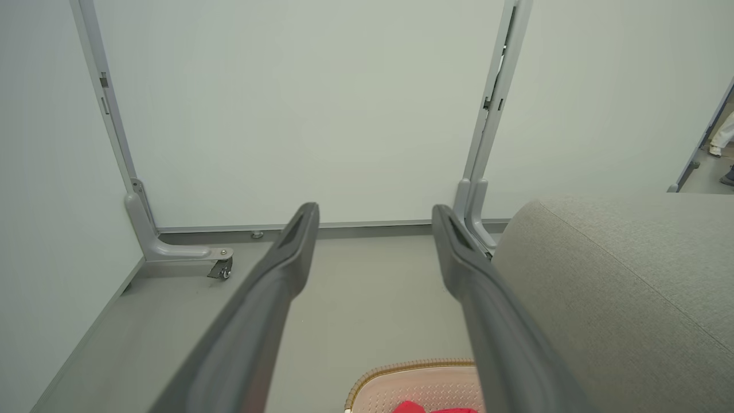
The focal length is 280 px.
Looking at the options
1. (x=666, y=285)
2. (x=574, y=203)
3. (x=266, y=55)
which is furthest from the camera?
(x=266, y=55)

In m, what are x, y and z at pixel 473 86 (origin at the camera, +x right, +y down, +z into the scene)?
(0.300, -0.316, 0.801)

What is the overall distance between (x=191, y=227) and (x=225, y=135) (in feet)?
1.028

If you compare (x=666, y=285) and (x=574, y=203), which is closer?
(x=666, y=285)

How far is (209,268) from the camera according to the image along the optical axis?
757mm

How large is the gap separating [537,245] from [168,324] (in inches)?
33.03

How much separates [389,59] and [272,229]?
0.600 m

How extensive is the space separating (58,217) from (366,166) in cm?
67.0

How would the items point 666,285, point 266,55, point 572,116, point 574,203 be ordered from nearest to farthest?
point 666,285 → point 574,203 → point 266,55 → point 572,116

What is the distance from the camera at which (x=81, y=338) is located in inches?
19.11

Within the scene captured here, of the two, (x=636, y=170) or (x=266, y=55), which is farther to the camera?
(x=636, y=170)

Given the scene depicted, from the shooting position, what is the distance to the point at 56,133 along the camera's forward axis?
1.451 ft

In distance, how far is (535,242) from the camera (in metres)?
0.578

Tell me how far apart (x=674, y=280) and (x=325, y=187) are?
29.76 inches

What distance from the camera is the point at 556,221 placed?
0.559 metres

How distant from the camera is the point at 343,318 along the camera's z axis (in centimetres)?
69.4

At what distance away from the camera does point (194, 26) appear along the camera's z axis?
2.000 ft

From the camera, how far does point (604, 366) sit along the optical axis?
41.2 centimetres

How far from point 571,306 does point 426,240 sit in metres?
0.552

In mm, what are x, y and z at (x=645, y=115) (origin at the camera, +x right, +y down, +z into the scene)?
(972, -285, 947)

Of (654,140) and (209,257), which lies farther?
(654,140)

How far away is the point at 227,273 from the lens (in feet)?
2.508

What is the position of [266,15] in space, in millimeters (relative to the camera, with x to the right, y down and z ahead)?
(-231, -413, 630)
